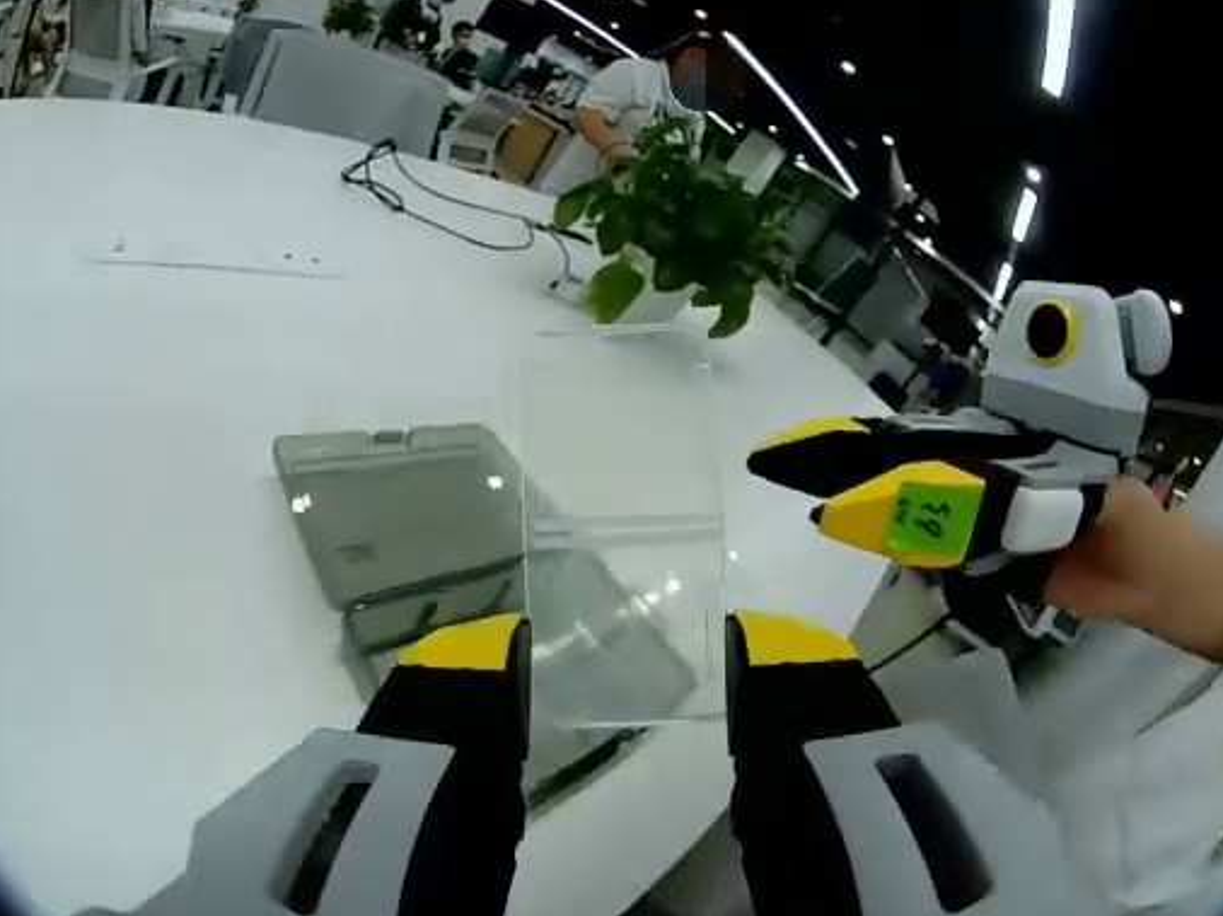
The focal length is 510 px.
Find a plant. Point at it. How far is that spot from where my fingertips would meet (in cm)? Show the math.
Where the fingertips would meet: pixel (636, 633), depth ~ 11.6 cm
Plant: pixel (711, 238), depth ~ 62.2 cm
Ahead = object depth - fingertip depth = 62.2 - 11.6 = 50.6 cm
Right of the fingertips ~ 11.1 cm
Down from the fingertips ~ -25.8 cm
Total distance = sqrt(ahead**2 + right**2 + down**2) = sqrt(50.6**2 + 11.1**2 + (-25.8)**2) = 57.9 cm
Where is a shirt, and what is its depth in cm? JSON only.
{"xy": [629, 93], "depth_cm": 139.9}
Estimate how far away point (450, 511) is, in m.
0.294
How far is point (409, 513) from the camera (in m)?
0.273
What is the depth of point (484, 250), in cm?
74.0
